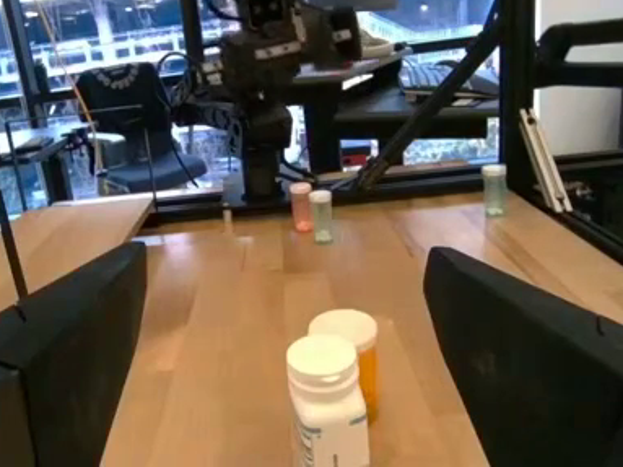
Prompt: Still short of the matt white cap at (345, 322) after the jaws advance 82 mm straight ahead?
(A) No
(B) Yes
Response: (B) Yes

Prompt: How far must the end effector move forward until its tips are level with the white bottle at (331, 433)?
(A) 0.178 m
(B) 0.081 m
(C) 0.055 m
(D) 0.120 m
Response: (D) 0.120 m

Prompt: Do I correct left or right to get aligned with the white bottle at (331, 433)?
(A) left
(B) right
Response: (B) right

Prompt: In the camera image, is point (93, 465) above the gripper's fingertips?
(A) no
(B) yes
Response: (A) no

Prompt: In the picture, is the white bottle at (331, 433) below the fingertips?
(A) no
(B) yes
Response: (B) yes

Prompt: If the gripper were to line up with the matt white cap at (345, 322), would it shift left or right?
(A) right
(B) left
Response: (A) right

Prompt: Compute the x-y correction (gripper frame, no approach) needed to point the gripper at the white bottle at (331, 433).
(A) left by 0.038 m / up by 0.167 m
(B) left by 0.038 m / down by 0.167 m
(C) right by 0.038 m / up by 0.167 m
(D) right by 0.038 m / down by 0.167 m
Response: (D) right by 0.038 m / down by 0.167 m

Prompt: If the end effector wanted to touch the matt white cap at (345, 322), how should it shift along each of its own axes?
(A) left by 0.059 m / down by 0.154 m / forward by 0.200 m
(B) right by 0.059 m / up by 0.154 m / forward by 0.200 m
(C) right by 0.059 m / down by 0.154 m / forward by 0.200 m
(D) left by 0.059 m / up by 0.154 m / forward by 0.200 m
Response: (C) right by 0.059 m / down by 0.154 m / forward by 0.200 m

